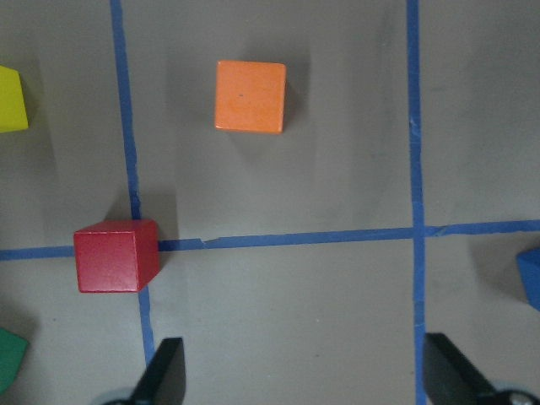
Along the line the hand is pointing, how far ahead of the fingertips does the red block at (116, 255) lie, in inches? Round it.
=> 6 inches more.
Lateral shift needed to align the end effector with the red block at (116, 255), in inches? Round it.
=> Roughly 5 inches to the left for the red block at (116, 255).
